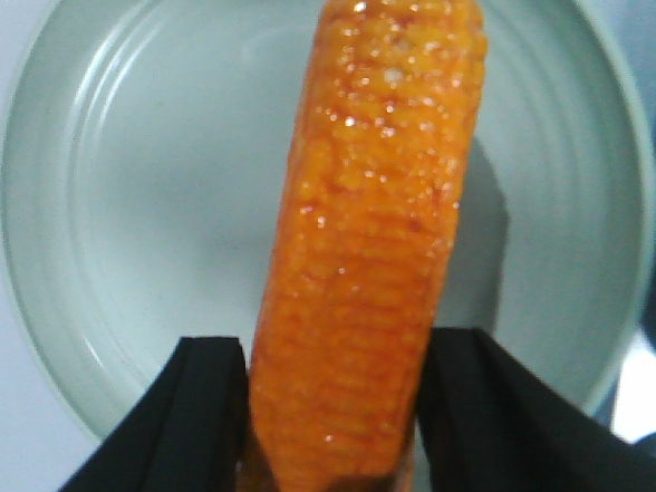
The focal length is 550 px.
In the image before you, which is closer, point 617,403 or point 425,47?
point 425,47

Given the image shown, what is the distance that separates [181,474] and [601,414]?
11.0 centimetres

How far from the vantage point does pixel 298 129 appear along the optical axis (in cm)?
11.0

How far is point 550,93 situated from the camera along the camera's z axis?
5.95 inches

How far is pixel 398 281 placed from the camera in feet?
0.342

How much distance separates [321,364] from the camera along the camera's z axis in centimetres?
10.5

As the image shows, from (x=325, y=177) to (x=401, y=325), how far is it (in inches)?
1.24

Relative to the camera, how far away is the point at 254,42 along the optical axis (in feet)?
0.569

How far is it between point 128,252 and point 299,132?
108 mm

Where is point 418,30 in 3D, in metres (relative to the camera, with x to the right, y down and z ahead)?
(0.016, -0.039, 0.099)

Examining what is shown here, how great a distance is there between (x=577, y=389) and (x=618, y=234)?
0.041 metres

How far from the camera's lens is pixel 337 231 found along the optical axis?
0.103m

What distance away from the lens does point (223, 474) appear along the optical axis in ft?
0.320

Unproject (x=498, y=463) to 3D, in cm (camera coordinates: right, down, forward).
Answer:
(2.7, 3.4, 8.9)

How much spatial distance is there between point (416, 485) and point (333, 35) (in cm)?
12.4

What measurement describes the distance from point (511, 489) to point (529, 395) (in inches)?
0.65

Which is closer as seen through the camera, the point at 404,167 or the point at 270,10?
the point at 404,167

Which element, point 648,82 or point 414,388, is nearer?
point 414,388

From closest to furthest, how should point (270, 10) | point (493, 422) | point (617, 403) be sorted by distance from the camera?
point (493, 422) → point (617, 403) → point (270, 10)

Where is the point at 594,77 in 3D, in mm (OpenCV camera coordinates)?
(67, -43, 140)

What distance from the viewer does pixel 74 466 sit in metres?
0.217

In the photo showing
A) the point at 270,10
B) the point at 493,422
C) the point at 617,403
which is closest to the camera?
the point at 493,422

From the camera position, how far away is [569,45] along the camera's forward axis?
5.63 inches
